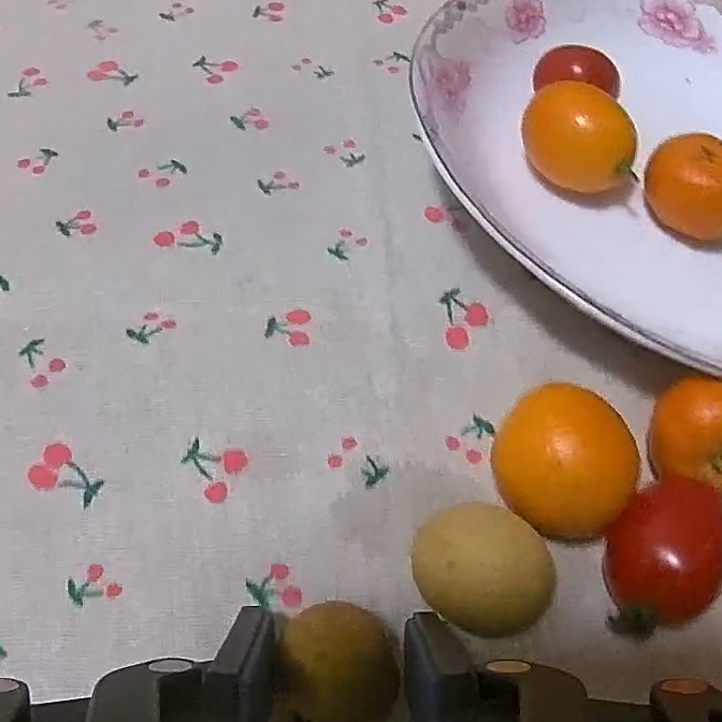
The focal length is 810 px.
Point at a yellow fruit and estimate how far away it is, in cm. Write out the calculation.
Position in the image: (481, 568)
Edges: (423, 521), (542, 616)
Span in the image = √((542 - 423)² + (616 - 521)²) = 152 px
Physical span ≈ 3.3 cm
Distance from the camera = focal length · physical span / span in the image = 810 · 3.3 / 152 = 17.6 cm
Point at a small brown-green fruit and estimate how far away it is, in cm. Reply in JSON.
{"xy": [342, 664], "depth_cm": 14.7}
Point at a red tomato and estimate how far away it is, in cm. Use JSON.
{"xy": [667, 549], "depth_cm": 16.5}
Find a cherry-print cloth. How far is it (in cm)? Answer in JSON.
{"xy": [26, 259], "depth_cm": 21.0}
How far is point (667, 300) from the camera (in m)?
0.219
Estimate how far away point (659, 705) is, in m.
0.092
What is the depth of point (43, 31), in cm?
26.1
